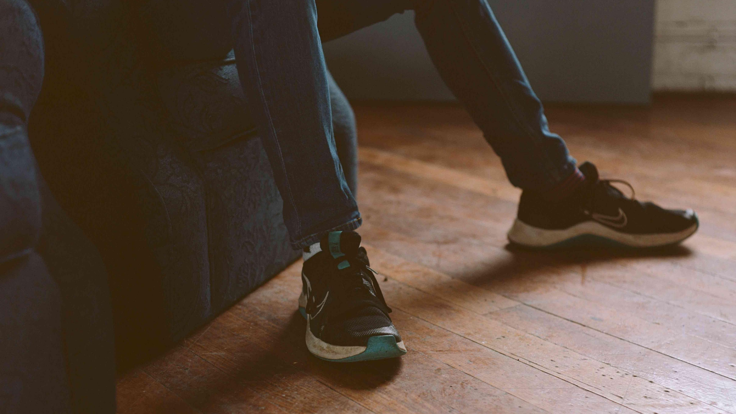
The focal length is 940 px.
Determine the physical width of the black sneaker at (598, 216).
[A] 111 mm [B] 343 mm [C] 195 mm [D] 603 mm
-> A
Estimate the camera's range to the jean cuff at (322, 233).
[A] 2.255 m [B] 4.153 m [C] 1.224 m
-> C
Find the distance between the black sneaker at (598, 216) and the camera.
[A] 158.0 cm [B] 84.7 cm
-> A
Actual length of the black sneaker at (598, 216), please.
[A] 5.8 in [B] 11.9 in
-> B
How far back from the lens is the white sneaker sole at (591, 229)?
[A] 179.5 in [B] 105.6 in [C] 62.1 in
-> C
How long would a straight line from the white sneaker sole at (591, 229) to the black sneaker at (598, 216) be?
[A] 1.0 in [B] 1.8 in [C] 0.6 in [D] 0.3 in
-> A
